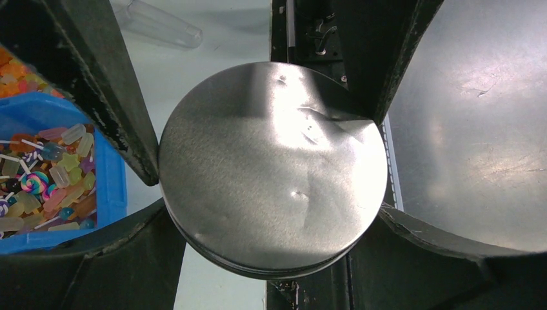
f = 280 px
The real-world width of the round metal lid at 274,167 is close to 7.7 cm.
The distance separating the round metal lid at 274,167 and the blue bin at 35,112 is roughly 31.6 cm.
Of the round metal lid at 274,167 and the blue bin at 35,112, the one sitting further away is the blue bin.
